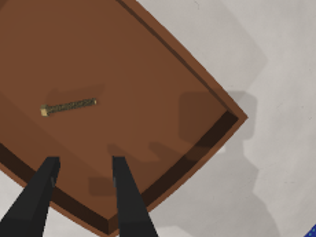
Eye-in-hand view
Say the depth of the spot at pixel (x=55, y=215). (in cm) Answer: 19.1 cm
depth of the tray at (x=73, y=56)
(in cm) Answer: 14.4 cm
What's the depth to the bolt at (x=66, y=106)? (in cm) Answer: 14.9 cm
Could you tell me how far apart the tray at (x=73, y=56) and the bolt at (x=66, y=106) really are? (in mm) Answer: 33 mm
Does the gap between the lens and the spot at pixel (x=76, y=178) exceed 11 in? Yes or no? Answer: no
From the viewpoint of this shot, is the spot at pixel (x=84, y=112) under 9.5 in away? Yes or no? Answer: yes
